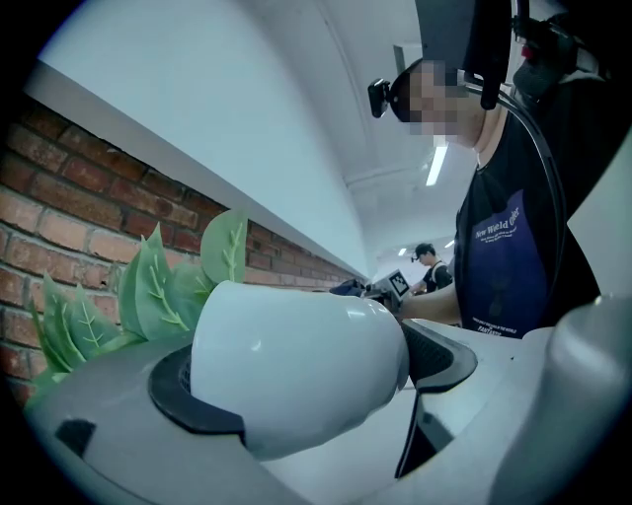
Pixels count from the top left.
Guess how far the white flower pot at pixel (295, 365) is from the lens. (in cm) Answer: 4.7
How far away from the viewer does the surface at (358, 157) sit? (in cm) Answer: 212.8
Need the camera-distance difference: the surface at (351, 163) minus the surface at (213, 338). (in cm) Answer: 220.7
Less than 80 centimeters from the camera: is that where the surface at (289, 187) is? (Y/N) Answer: Y
